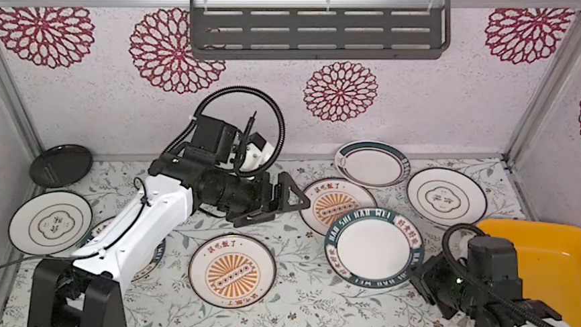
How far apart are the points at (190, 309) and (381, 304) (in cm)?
37.7
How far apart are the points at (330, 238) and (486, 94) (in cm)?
54.5
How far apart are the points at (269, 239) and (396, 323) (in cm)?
31.4
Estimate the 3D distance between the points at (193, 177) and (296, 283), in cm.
44.5
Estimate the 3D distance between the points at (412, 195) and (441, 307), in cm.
41.4
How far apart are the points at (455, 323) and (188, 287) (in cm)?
52.6
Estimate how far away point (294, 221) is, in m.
1.123
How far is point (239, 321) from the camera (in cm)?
96.2
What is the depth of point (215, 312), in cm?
97.6
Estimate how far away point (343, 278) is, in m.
0.895
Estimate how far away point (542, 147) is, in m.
1.213
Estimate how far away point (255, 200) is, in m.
0.785
